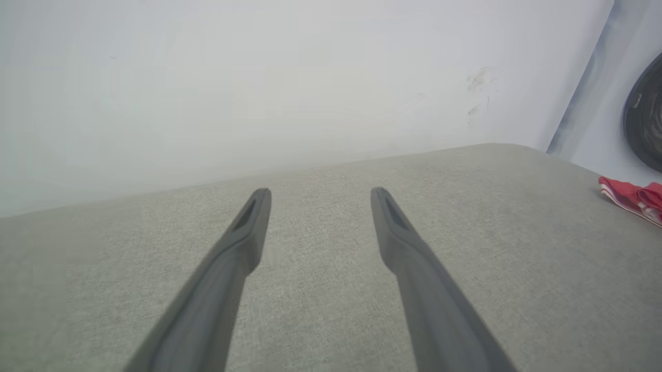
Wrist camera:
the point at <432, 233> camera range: 278 mm
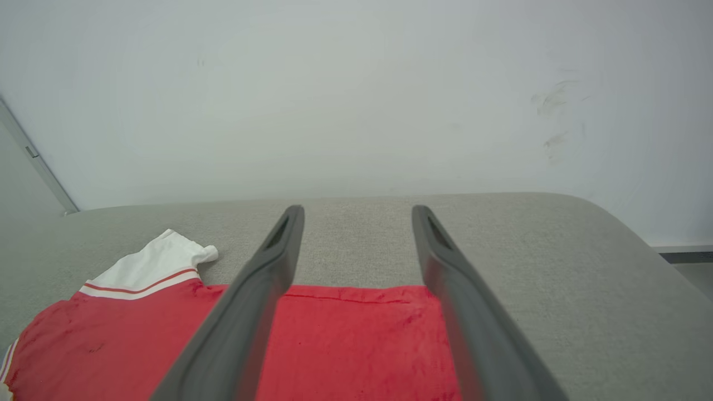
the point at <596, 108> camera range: 527 mm
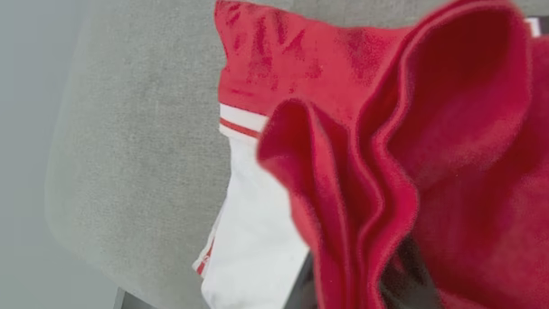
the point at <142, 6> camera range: 454 mm
